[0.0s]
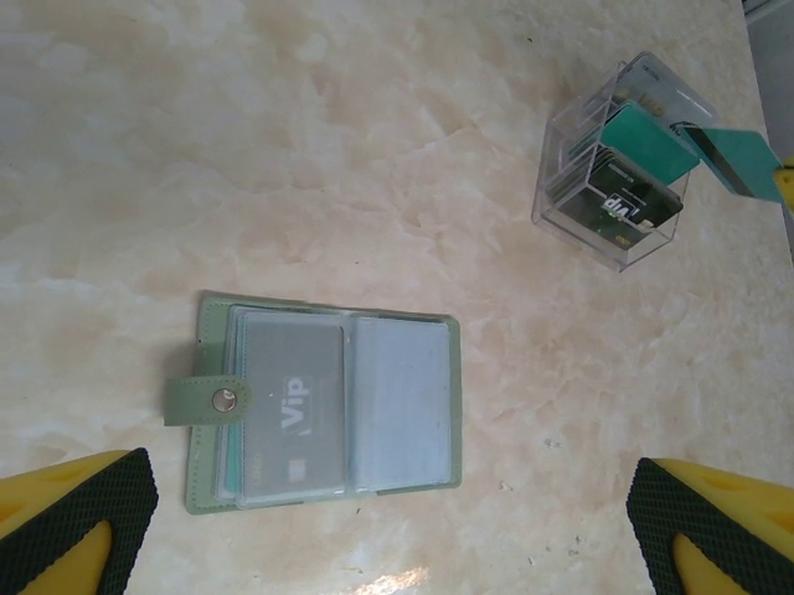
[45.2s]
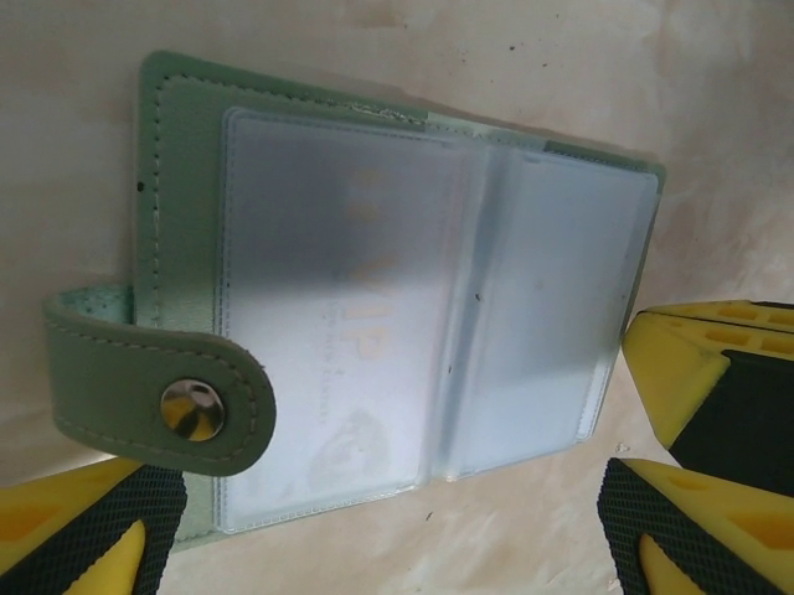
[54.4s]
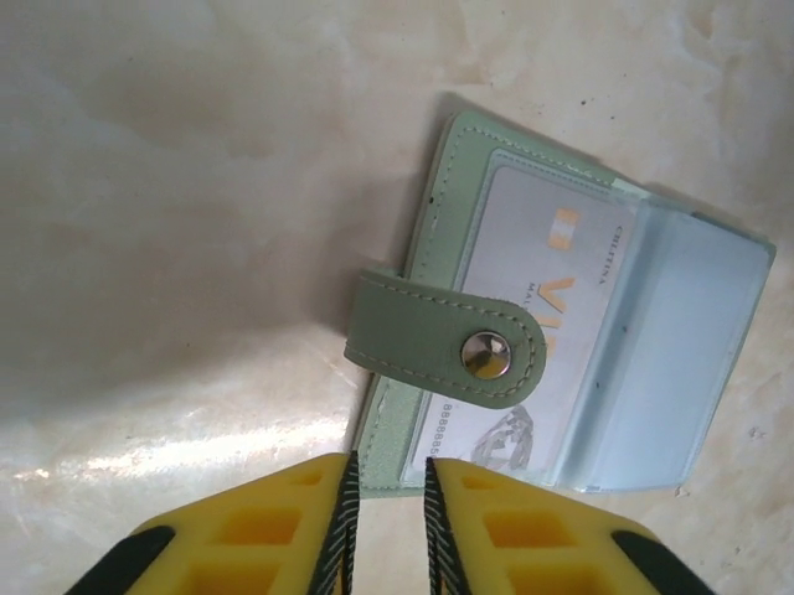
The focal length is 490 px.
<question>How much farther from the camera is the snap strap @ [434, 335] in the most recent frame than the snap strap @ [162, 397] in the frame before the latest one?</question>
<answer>0.034 meters</answer>
